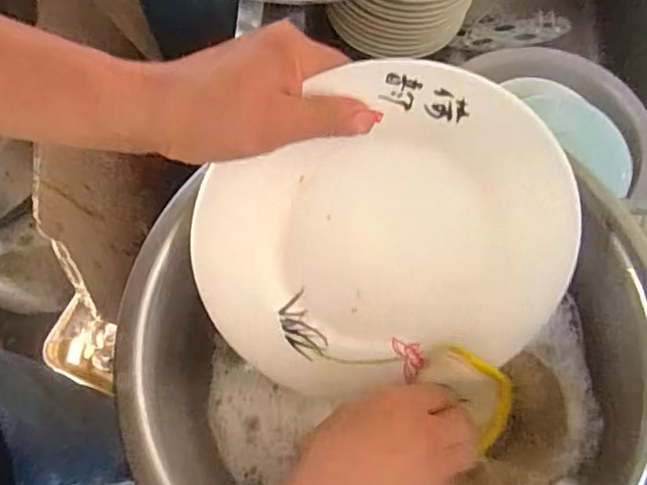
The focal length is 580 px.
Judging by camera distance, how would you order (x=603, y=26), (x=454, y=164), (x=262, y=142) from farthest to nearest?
(x=603, y=26) → (x=454, y=164) → (x=262, y=142)

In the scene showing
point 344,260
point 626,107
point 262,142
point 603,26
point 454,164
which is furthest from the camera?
point 603,26

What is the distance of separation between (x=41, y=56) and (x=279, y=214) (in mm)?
160

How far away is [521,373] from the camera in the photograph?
43.1 cm

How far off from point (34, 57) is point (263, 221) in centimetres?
15.8

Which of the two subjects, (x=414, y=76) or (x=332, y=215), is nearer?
(x=414, y=76)

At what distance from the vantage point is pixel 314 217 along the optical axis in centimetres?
38.4

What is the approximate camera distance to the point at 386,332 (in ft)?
1.39

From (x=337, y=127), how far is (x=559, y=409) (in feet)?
0.84

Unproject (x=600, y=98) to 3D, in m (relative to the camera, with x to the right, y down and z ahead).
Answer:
(0.344, -0.179, 0.710)

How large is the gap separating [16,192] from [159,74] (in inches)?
26.37

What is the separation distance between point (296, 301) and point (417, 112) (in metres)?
0.16

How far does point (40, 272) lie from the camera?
1.12m

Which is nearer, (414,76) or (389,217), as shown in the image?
(414,76)

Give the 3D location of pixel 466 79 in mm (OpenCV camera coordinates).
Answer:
(81, -92, 327)

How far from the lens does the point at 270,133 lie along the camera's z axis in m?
0.31

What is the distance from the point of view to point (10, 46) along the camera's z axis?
0.29 metres

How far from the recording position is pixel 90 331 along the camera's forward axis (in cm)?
109.5

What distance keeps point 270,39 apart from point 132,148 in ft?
0.32

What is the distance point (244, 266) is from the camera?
15.67 inches

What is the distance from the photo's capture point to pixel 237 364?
44.0cm

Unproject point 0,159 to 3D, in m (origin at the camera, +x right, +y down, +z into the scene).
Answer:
(-0.462, -0.119, 0.858)

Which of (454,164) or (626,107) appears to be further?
(626,107)
